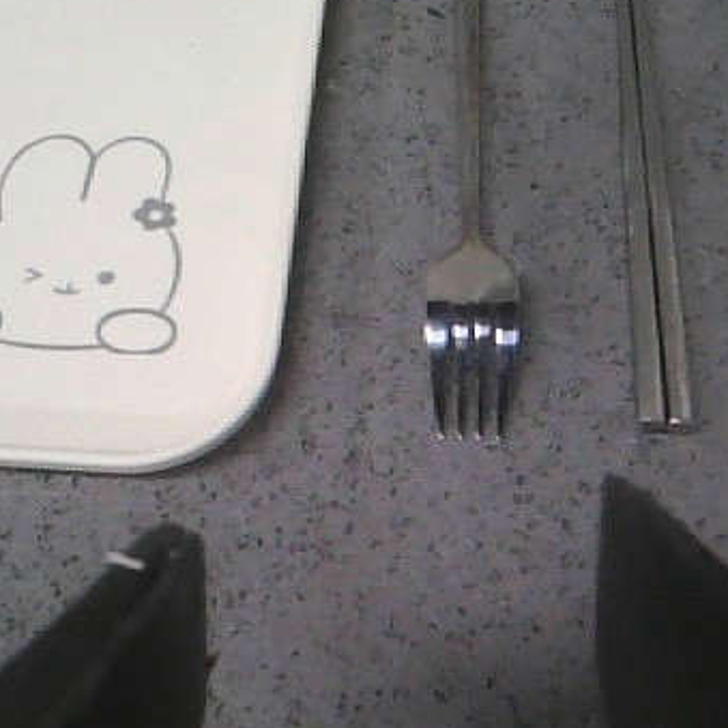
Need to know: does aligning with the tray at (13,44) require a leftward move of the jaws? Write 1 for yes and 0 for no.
1
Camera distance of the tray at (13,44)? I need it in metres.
0.33
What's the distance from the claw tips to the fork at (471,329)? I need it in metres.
0.16
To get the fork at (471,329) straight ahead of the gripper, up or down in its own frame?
down
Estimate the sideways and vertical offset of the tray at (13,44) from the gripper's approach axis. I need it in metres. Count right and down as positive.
(-0.12, -0.03)
